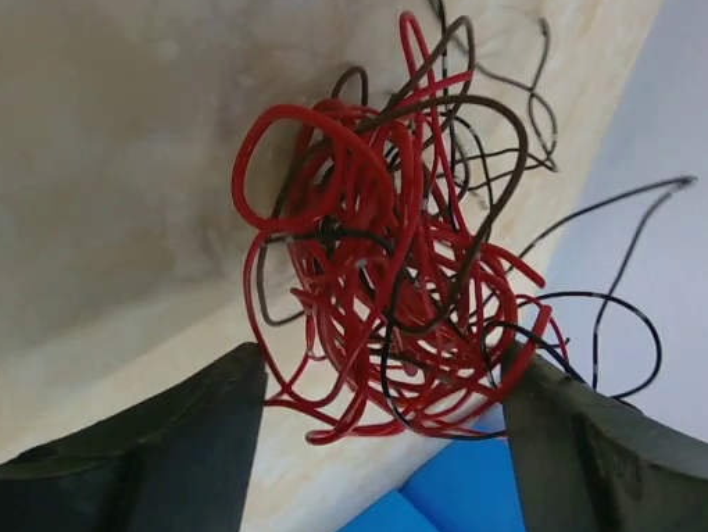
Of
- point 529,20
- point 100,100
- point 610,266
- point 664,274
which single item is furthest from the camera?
point 610,266

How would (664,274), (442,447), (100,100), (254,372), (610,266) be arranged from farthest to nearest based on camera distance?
(442,447), (610,266), (664,274), (254,372), (100,100)

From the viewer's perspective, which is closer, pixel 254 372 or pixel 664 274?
pixel 254 372

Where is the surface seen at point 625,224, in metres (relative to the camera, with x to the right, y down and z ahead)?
(0.183, -0.028, 0.359)

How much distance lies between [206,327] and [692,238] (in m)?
0.30

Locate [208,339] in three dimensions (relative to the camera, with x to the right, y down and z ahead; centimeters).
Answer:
(-4.6, 2.3, 17.2)

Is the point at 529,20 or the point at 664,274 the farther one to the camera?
the point at 664,274

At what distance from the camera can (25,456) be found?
0.238 ft

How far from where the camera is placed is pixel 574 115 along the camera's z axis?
27.8 cm

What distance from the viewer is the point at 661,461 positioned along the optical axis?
2.55 inches

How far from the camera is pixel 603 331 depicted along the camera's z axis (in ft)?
1.37

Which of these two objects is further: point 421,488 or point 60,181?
point 421,488

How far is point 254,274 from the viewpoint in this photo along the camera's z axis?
16.9 cm

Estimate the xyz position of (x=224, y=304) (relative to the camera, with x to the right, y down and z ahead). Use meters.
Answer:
(-0.040, 0.012, 0.167)

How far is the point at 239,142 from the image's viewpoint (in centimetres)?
13.5

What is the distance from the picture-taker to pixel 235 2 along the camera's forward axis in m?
0.11

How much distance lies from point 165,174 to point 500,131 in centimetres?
15.2

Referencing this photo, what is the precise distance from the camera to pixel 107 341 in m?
0.14

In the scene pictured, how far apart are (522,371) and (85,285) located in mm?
102

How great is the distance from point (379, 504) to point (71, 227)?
42.6cm

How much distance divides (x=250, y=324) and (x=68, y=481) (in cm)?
12.5

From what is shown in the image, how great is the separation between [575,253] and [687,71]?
5.90 inches

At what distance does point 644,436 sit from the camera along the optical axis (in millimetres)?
78
